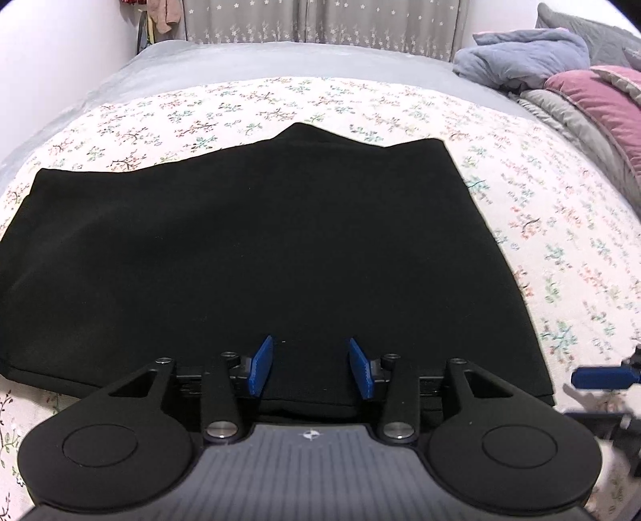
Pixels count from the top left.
As the crow flies, the floral sheet at <561, 241> to the black pants at <256, 249> is 311 mm.
The nearer to the camera, of the black pants at <256, 249> and the floral sheet at <561, 241>, is the black pants.
Of the point at <157, 405> and the point at <147, 206>, the lower depth value goes to the point at <157, 405>.
Measured from the camera, the point at <473, 483> is 40 mm away.
Going straight from the point at <147, 206> to the point at <179, 325> covers 116 mm.
Along the camera's viewing axis, the point at <179, 325> is 153 mm out.
